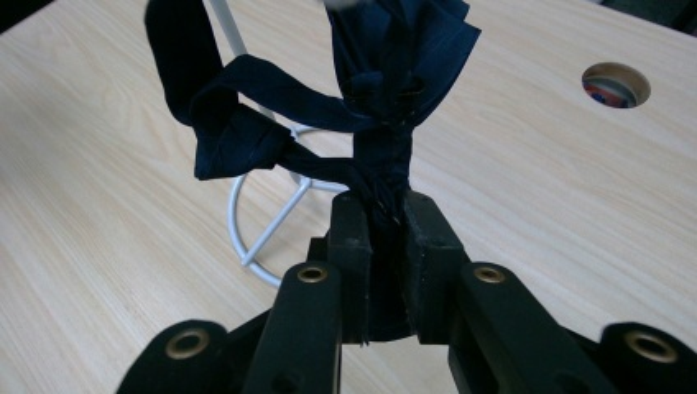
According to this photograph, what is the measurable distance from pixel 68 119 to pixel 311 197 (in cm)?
25.2

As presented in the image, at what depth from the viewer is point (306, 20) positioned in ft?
1.167

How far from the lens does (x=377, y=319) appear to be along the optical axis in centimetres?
9.4

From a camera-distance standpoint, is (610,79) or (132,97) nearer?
(610,79)

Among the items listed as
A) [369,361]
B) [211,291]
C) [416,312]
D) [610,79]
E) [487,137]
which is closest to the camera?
[416,312]

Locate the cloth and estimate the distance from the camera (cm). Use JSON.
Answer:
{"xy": [387, 91], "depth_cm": 8.8}

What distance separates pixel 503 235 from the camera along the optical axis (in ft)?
0.791

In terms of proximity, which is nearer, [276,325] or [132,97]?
[276,325]

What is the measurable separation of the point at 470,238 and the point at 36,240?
32.8 cm

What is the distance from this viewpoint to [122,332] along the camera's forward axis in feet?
0.782

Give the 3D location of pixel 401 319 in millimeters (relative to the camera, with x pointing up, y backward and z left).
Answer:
(-32, -93, -14)

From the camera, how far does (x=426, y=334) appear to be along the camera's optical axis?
0.079 meters

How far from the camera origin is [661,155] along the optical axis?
0.839 feet

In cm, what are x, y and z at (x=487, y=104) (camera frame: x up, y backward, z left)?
(7.5, -29.0, -11.3)

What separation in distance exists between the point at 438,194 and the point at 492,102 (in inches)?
3.81

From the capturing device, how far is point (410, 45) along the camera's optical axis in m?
0.087

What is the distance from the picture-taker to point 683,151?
255mm

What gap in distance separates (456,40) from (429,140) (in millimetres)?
195
